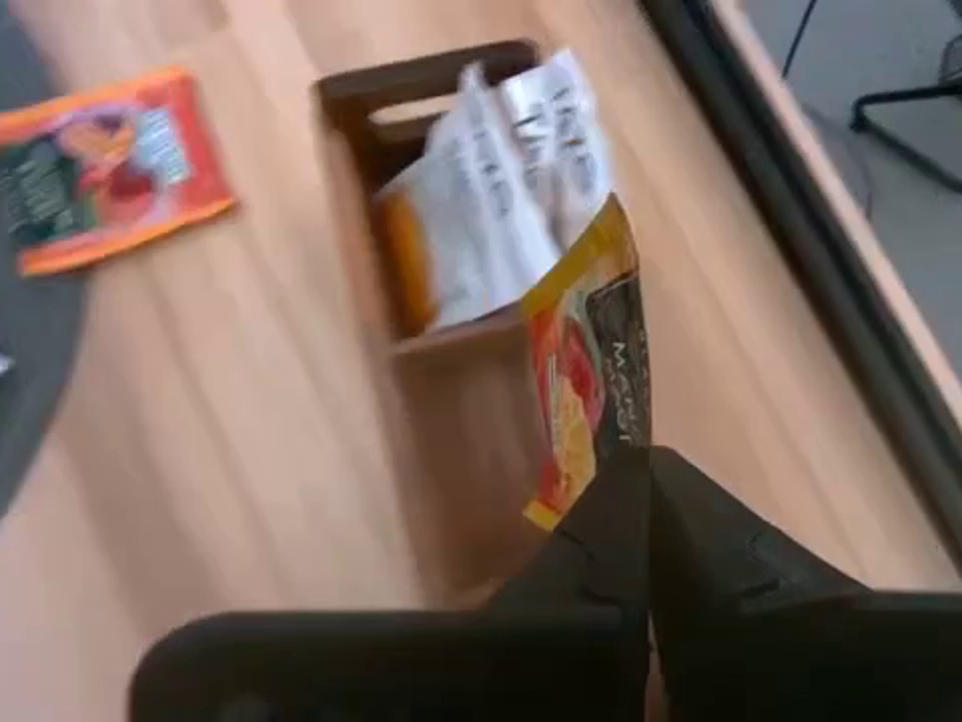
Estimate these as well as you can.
The real width of the orange mango packet at pixel (101, 163) is roughly 7.6 cm.
The distance between the lens and the orange mango packet at pixel (101, 163) is 24.3 cm.
